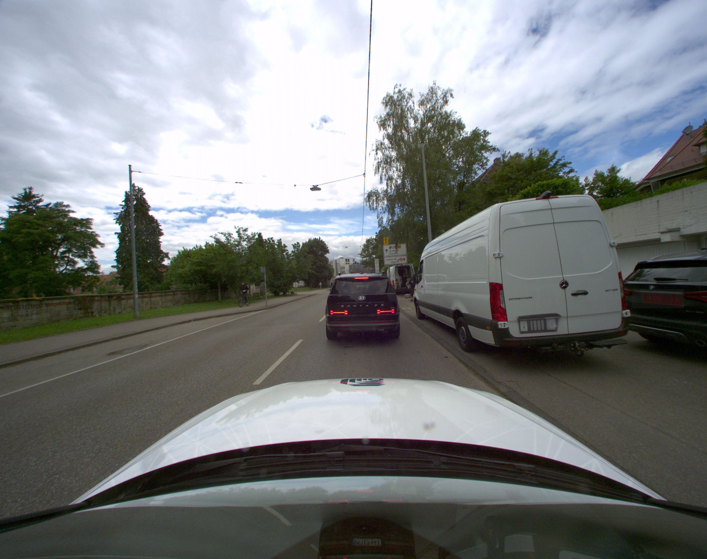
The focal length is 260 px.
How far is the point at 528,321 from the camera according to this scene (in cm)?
390

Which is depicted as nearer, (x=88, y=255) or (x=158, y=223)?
(x=88, y=255)

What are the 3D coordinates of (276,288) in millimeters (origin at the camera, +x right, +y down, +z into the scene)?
(-10256, 1241, 32948)

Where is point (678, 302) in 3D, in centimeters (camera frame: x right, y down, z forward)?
(476, 36, 394)

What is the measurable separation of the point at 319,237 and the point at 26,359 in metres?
55.8

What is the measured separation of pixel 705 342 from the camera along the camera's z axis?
3.61 meters

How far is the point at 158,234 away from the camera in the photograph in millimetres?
47309

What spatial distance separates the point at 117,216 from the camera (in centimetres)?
4379

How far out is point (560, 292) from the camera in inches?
152

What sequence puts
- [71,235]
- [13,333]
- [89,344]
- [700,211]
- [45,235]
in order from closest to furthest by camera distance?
1. [700,211]
2. [89,344]
3. [13,333]
4. [45,235]
5. [71,235]

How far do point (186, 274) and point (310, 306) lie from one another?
15153mm

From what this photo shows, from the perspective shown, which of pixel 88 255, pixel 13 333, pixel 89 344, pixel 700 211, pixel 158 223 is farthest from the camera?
pixel 158 223

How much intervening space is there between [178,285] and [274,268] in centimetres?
989

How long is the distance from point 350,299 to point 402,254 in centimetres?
1735

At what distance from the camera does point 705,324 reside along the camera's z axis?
3610mm

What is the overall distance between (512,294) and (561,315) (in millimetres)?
731

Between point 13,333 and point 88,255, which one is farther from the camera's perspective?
point 88,255

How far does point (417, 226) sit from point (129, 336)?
54.8 feet

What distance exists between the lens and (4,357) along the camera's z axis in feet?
23.2

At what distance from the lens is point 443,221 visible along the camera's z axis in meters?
17.9

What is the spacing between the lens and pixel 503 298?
13.0 ft

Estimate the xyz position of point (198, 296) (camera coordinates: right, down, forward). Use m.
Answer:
(-15.91, 1.86, 26.41)

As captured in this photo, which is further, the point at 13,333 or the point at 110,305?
the point at 110,305
